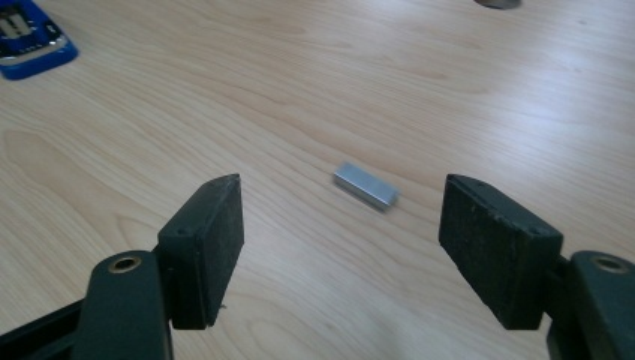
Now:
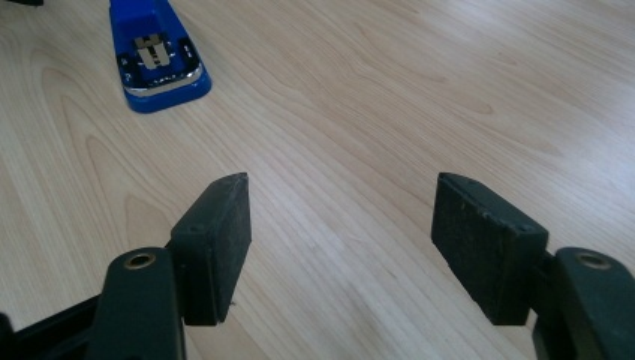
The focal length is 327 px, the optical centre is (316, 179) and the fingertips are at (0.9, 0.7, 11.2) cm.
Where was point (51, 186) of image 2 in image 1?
out of view
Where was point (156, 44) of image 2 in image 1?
[12, 15]
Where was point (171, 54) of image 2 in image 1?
[33, 27]
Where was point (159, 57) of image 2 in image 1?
[19, 28]
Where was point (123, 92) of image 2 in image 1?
out of view
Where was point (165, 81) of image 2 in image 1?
[31, 49]
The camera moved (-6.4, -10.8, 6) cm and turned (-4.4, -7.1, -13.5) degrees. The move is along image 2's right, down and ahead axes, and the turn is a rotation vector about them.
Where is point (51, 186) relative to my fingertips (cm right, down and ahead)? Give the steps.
Match in image 1: out of view, so can't triangulate
Depth by eye ≈ 18.9 cm
Right of the camera ≈ -15.5 cm
Down from the camera ≈ 0.4 cm
From the fingertips = (right, down, depth) - fingertips = (-15.5, 0.4, 18.9) - (0.9, 0.7, 11.2) = (-16.4, -0.3, 7.7) cm
Between the fingers? no
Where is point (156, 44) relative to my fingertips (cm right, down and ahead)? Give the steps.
Match in image 1: (12, 15)
Lens distortion: small
Without the rotation = (12, 15) rotated by (4.4, 7.1, 13.5) degrees = (113, -60)
Shift in y = -60 - 44 = -104 px
Pixels from centre = -60 - 179 = -239 px
Depth = (focal length · move down - pixels from centre · move ahead) / shift = (327 · (-10.8) - (-239) · 6) / (-104) = (-3531.6 - (-1434)) / (-104) = -2097.6 / (-104) = 20.2 cm
Right of the camera = (x - centre x) · depth / focal length = (156 - 316) · 20.2 / 327 = -9.9 cm
Down from the camera = (y - centre y) · depth / focal length = (44 - 179) · 20.2 / 327 = -8.3 cm
From the fingertips = (right, down, depth) - fingertips = (-9.9, -8.3, 20.2) - (0.9, 0.7, 11.2) = (-10.8, -9.0, 9.0) cm
Between the fingers? no
